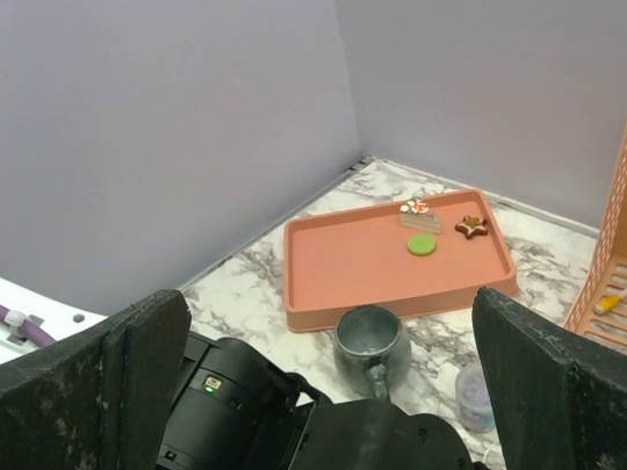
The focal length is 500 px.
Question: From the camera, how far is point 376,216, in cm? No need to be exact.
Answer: 87cm, roughly.

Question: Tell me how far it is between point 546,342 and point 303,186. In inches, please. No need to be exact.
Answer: That's roughly 37in.

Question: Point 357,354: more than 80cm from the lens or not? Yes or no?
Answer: No

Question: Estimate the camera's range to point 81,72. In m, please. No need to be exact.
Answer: The depth is 0.69m.

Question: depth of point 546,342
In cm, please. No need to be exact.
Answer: Depth: 9cm.

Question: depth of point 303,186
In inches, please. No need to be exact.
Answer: About 41in from the camera.

